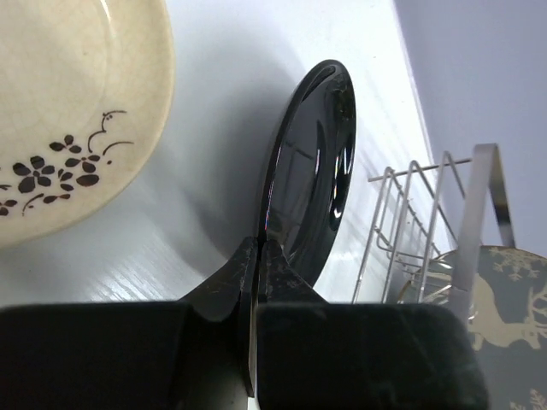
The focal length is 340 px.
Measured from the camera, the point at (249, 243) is five inches away.
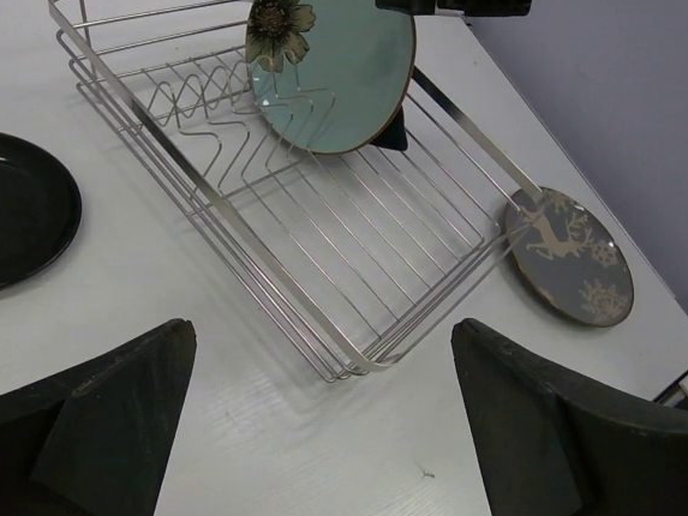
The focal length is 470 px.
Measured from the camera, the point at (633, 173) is thirty inches away.
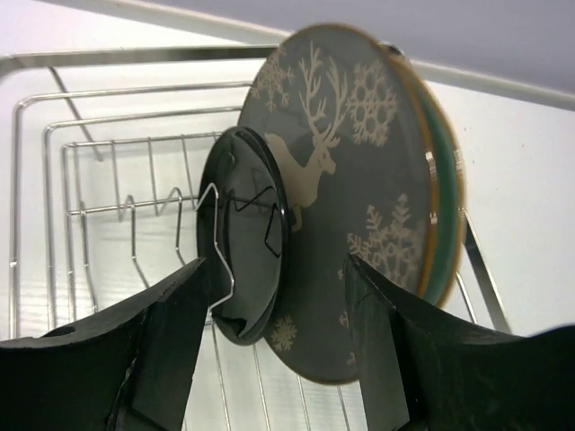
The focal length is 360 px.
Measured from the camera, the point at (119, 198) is twelve inches away.
